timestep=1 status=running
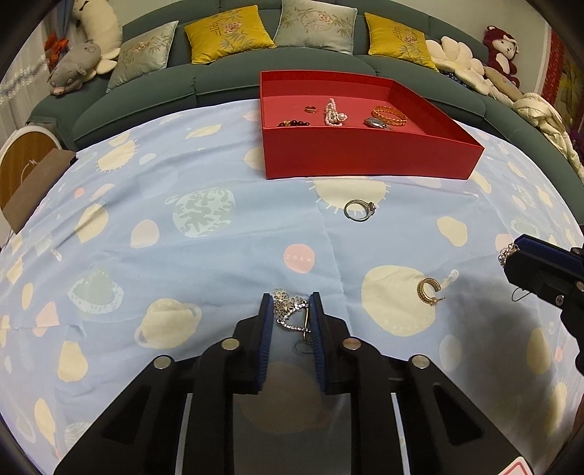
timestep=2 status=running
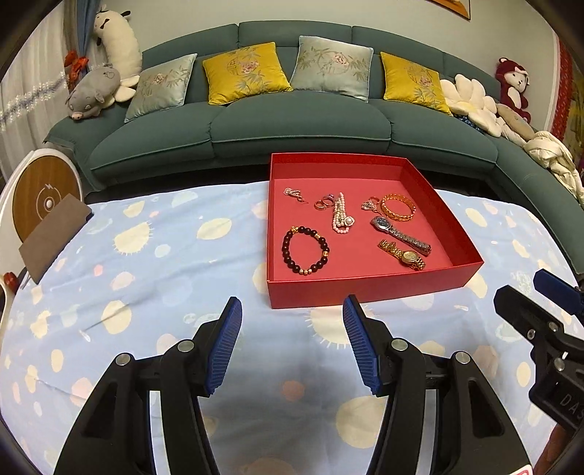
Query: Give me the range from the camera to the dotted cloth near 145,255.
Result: roughly 0.257 meters
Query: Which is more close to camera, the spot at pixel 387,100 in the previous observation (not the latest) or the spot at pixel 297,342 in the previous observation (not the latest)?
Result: the spot at pixel 297,342 in the previous observation (not the latest)
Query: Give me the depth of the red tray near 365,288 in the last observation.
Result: roughly 0.194 meters
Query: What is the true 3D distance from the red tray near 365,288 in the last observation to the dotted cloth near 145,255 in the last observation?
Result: roughly 0.271 meters
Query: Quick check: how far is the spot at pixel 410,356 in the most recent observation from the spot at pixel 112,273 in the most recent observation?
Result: roughly 0.332 meters
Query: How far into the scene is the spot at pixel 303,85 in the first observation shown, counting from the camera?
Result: roughly 0.305 meters
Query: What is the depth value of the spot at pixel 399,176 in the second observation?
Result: roughly 0.369 meters
